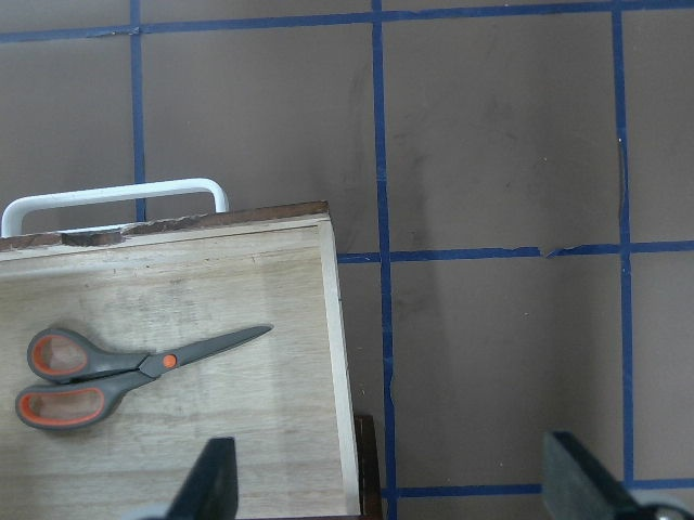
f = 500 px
[request] Determine if the end effector, advanced 40 cm along its pointing direction, would still be short of the scissors.
a) No
b) Yes
[reply] a) No
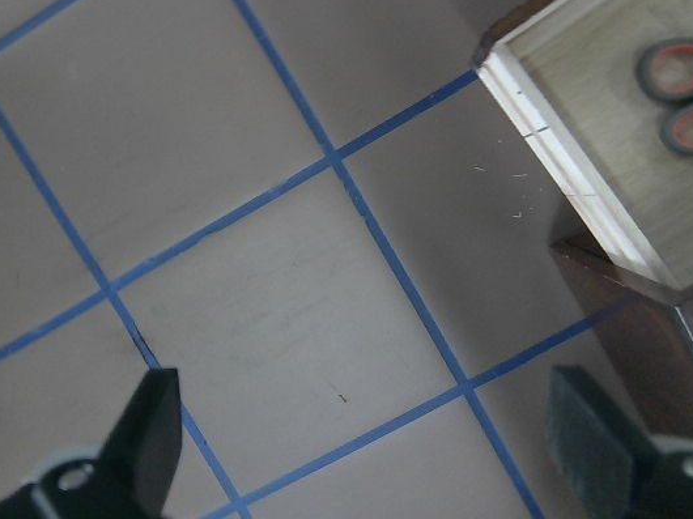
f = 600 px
[request] Determine if the end effector, advanced 50 cm along its pointing direction, would still be short of the scissors.
a) No
b) Yes
[reply] a) No
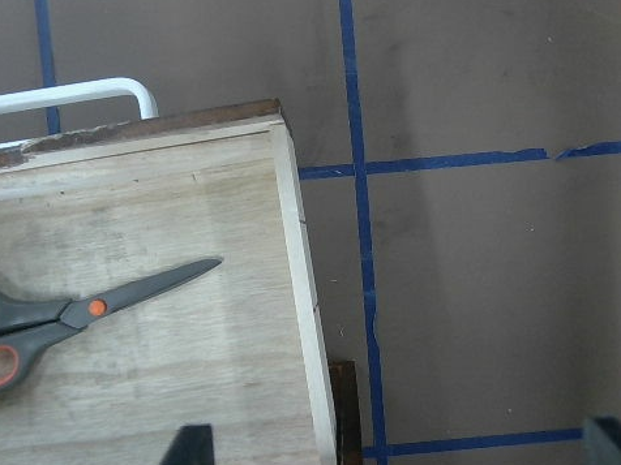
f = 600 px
[request] Determine if the end effector, advanced 40 cm along its pointing direction, would still be short of the scissors.
a) Yes
b) No
[reply] b) No
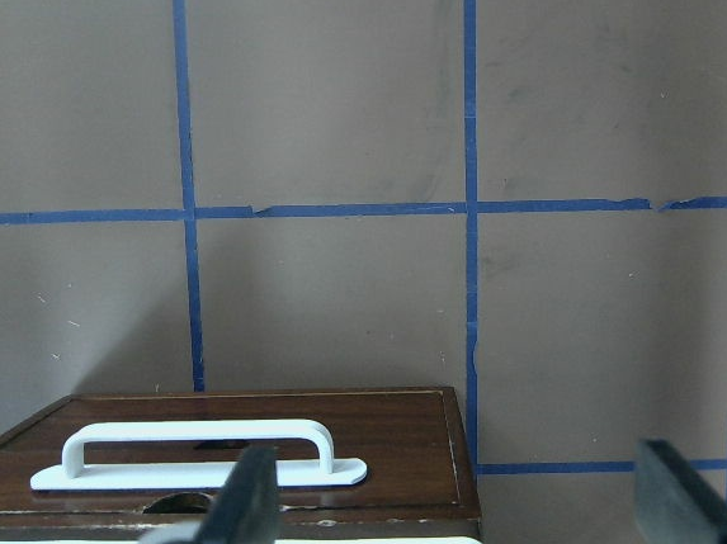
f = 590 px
[request] Determine if the end effector, advanced 10 cm along its pointing direction, would still be short of the drawer box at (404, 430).
a) No
b) Yes
[reply] b) Yes
